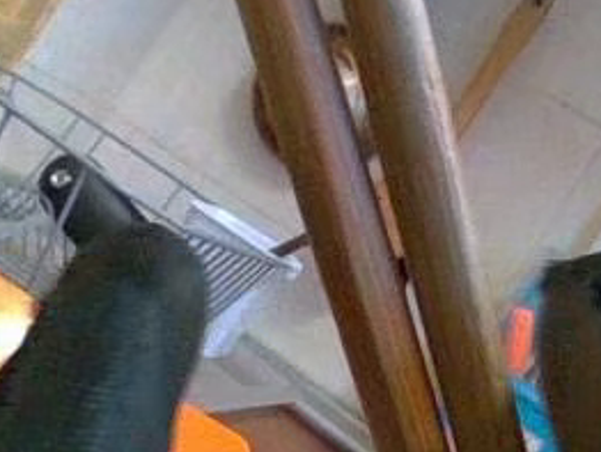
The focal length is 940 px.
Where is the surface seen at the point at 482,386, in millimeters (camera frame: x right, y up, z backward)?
(17, -15, -86)

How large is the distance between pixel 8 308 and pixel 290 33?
332 mm

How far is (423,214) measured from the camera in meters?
0.083

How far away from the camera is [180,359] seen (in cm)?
9.0

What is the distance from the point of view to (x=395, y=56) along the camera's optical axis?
8.1 cm

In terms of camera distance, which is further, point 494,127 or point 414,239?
point 494,127

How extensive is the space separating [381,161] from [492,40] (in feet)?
2.540

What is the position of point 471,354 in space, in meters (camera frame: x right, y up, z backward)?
(0.016, -0.012, -0.085)

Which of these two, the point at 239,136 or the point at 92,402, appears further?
the point at 239,136

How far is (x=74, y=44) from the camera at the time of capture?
2.716 ft

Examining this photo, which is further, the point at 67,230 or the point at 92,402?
the point at 67,230

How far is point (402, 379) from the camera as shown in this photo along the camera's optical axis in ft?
0.284

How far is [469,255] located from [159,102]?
0.863 m

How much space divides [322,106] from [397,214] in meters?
0.012

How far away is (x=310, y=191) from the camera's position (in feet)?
0.273

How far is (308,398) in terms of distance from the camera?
2.721 feet

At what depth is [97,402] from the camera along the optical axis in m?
0.071
